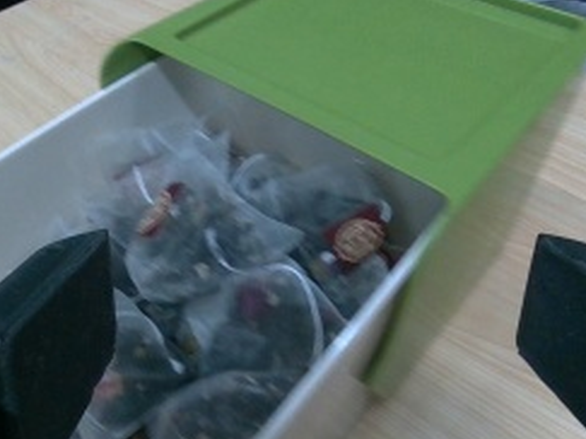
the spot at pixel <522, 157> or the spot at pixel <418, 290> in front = spot at pixel <418, 290>
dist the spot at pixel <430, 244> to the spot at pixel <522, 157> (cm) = 7.0
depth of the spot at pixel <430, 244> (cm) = 13.8
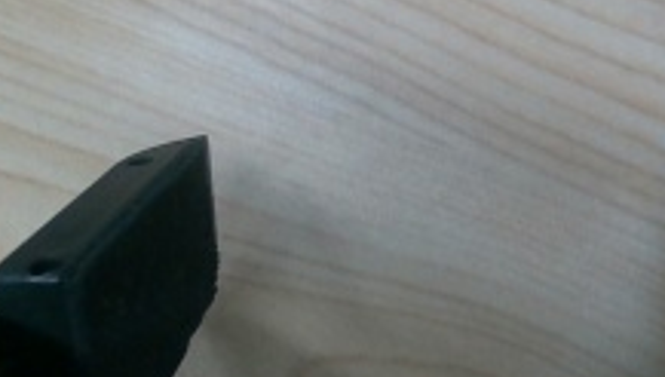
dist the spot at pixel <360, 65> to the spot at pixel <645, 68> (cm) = 5.2
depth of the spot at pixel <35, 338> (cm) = 6.6
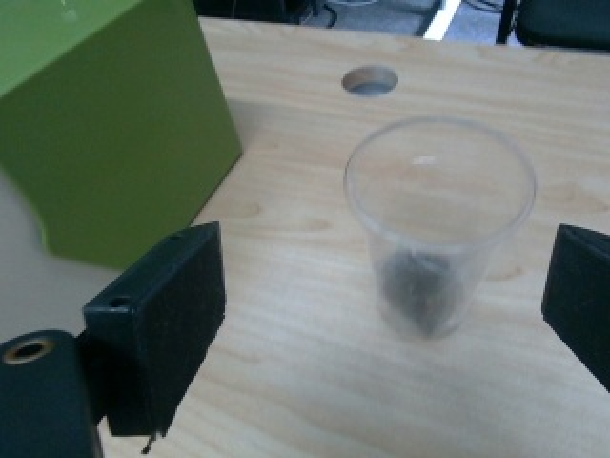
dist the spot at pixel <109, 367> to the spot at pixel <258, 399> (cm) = 15.1
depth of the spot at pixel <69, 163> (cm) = 19.3
